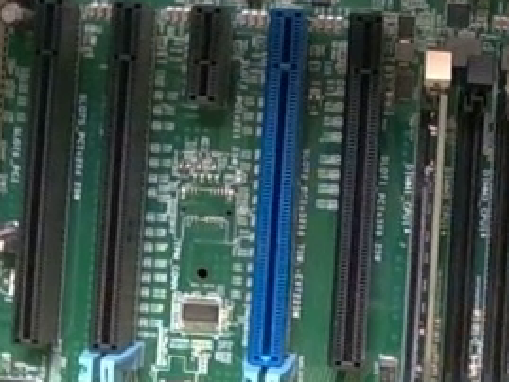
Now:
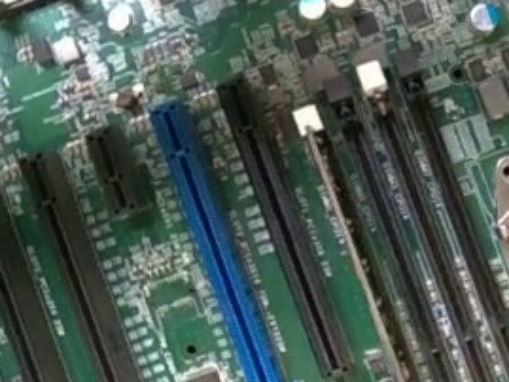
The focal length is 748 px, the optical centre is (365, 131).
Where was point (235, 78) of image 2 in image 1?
[372, 15]
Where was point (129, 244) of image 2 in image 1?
[186, 137]
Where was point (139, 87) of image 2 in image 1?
out of view
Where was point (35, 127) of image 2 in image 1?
out of view
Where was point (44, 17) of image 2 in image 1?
out of view
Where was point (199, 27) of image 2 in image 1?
out of view
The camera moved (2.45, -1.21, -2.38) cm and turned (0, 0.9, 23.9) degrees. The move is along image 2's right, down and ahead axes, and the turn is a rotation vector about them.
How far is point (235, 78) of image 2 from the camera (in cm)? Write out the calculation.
In image 1: (372, 15)
Lens distortion: small
Without the rotation = (372, 15) rotated by (0, -0.9, -23.9) degrees = (313, 24)
Parallax in x = 313 − 235 = 78 px
Pixels from centre = 313 − 365 = -52 px
Depth = (focal length × move right − pixels from centre × move ahead) ÷ parallax = (748 × 2.45 − (-52) × (-2.38)) ÷ 78 = (1832.6 − 123.76) ÷ 78 = 1708.84 ÷ 78 = 21.9 cm
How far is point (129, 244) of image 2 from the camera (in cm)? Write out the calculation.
In image 1: (186, 137)
Lens distortion: small
Without the rotation = (186, 137) rotated by (0, -0.9, -23.9) degrees = (192, 212)
Parallax in x = 192 − 129 = 63 px
Pixels from centre = 192 − 365 = -173 px
Depth = (focal length × move right − pixels from centre × move ahead) ÷ parallax = (748 × 2.45 − (-173) × (-2.38)) ÷ 63 = (1832.6 − 411.74) ÷ 63 = 1420.86 ÷ 63 = 22.6 cm
